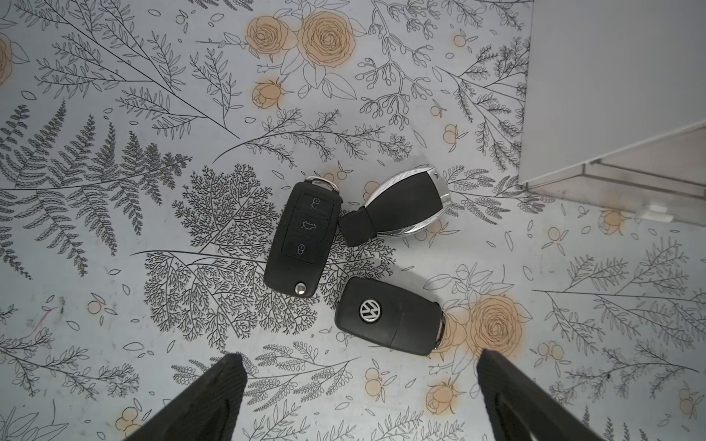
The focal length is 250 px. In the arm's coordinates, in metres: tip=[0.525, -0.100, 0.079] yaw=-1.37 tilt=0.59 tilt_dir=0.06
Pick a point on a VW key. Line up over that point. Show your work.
VW key: pixel (388, 315)
Spot straight below the gripper: (349, 325)
Offset right in the picture ≈ 0.024 m
Offset up in the picture ≈ 0.005 m
Picture right, in the arm's axes = (cos(yaw), sin(yaw)) = (cos(-1.37), sin(-1.37)) = (0.199, -0.980)
Picture up, in the arm's axes = (-sin(yaw), cos(yaw)) = (0.980, 0.199)
Move = offset right × picture right + offset up × picture up = 0.024 × (0.199, -0.980) + 0.005 × (0.980, 0.199) = (0.010, -0.023) m
Goal = tip + move = (0.525, -0.100) + (0.010, -0.023) = (0.535, -0.123) m
Distance to move = √(0.010² + (-0.023)²) = 0.025 m
Already lined up (within 0.02 m)? 0.025 ≥ 0.02, so no
